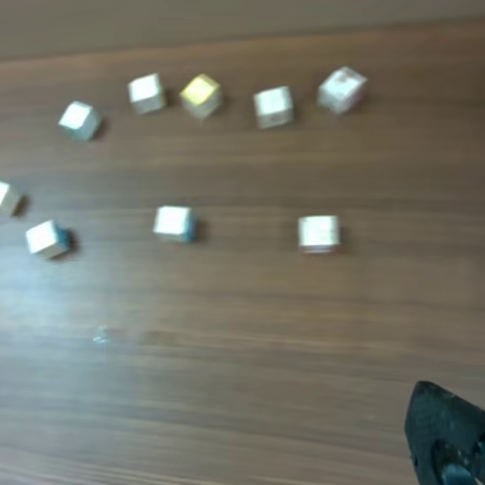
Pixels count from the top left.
What's the pale cube located at (342,88)'s width?
(1) 90 millimetres
(2) 47 millimetres
2

is the blue-faced cube located at (82,120) thinner than 17 millimetres across
(1) Yes
(2) No
2

